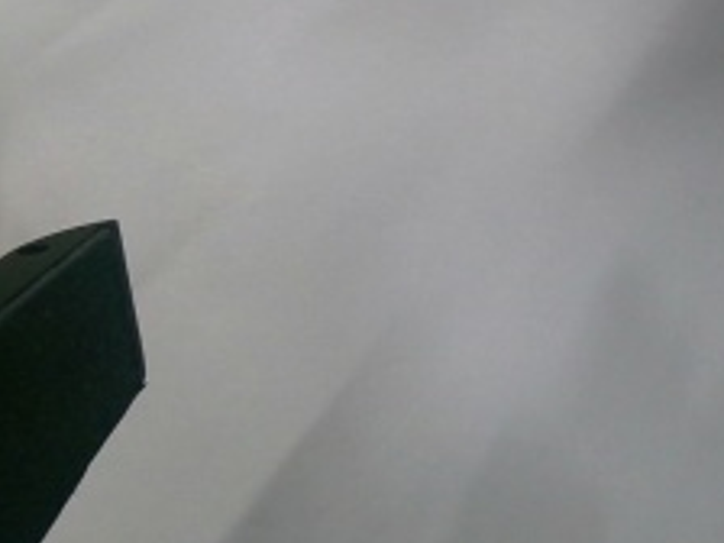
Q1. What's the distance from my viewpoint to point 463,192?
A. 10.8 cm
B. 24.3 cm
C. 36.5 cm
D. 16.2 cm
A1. D

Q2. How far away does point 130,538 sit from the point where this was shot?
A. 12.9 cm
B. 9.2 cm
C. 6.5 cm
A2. A

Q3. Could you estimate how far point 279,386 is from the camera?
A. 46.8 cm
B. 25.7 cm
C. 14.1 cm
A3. C

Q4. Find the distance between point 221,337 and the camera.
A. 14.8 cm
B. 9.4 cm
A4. A

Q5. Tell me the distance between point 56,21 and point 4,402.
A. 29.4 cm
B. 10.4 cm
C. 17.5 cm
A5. C

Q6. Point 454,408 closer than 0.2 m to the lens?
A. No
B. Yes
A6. B

